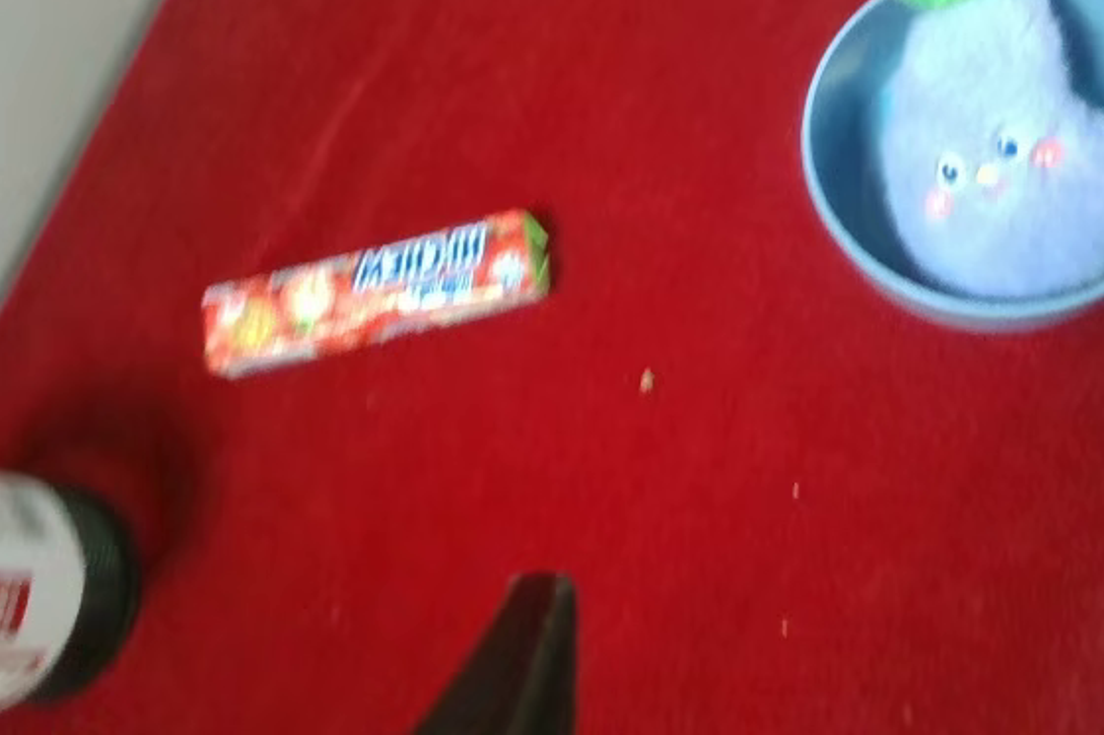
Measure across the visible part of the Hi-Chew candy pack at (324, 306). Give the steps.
Actual size ~ 13.7 cm
Opposite edges: (206, 336), (545, 251)
Size in pixels = sqrt((545 - 206)**2 + (336 - 251)**2) = 349 px
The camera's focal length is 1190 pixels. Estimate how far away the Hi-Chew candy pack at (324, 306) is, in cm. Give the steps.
Distance from the camera = focal length * actual size / size in pixels = 1190 * 13.7 / 349 = 46.7 cm
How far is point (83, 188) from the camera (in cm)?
50.1
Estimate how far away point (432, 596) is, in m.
0.410
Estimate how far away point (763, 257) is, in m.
0.423
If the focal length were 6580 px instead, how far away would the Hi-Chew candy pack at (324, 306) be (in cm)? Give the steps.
Distance from the camera = focal length * actual size / size in pixels = 6580 * 13.7 / 349 = 258.3 cm
